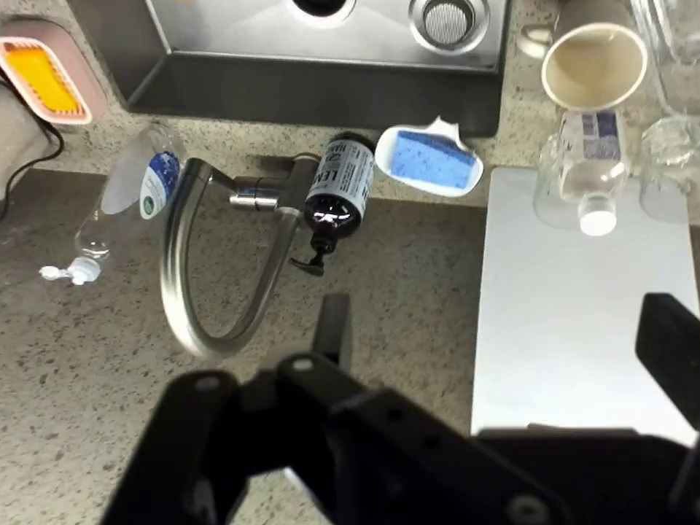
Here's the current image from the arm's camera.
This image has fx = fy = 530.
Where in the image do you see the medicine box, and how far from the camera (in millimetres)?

I don't see the medicine box anywhere in the frame.

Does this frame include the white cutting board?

Yep.

